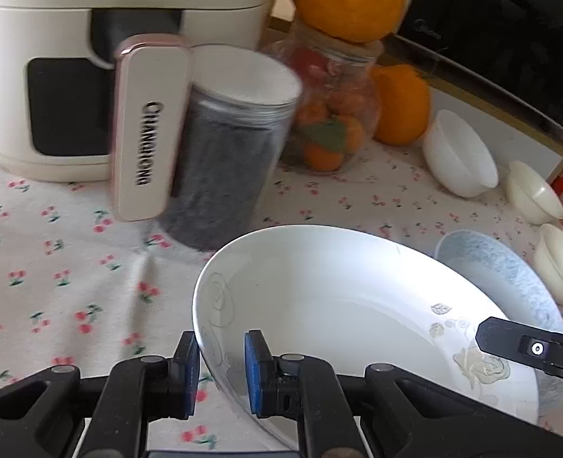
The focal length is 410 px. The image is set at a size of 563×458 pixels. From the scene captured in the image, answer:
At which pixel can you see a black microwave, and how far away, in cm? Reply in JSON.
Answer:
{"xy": [521, 0], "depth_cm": 38.3}

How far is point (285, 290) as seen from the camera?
205 mm

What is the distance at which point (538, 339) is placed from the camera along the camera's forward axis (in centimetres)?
15.9

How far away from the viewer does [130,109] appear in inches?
7.06

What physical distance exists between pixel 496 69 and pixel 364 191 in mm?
281

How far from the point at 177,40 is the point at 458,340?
0.205 m

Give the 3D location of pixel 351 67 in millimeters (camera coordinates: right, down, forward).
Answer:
(63, -136, 323)

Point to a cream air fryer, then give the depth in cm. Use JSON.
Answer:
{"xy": [116, 22], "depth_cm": 17.4}

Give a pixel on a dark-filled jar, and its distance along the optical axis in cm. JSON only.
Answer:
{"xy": [226, 148], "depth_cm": 21.7}

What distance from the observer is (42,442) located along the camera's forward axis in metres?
0.057

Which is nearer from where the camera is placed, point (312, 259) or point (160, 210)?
point (312, 259)

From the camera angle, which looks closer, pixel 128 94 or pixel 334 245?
pixel 128 94

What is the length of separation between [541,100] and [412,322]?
1.572 feet

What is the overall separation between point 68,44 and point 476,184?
16.30 inches

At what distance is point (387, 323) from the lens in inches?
8.29

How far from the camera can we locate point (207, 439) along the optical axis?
7.41 inches

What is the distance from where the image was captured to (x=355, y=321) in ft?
0.682

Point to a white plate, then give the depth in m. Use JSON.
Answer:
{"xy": [340, 306], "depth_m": 0.212}

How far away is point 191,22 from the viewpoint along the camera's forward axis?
8.44 inches

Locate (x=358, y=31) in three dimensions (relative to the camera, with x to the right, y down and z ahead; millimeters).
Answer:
(63, -149, 281)

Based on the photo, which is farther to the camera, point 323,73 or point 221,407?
point 323,73
